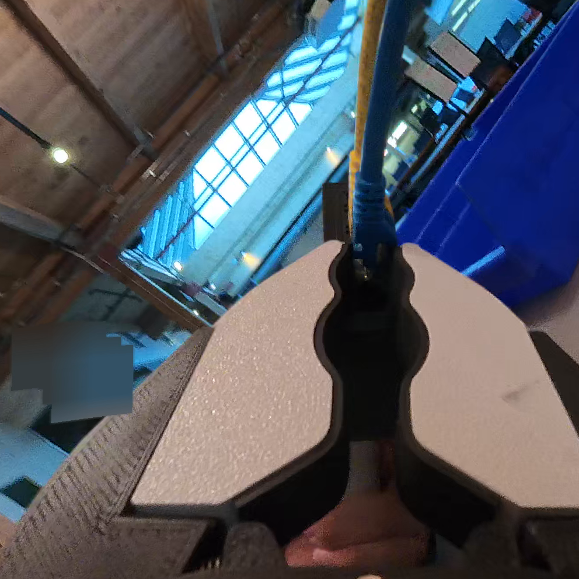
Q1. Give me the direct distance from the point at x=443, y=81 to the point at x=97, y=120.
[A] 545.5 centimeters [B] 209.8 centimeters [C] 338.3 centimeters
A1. C

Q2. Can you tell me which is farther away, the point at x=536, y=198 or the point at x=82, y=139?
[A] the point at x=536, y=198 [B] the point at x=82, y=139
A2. B

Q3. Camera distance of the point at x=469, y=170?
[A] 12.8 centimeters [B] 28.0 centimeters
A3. B

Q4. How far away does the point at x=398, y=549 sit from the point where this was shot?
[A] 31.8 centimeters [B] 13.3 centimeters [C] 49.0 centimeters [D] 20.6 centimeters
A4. D

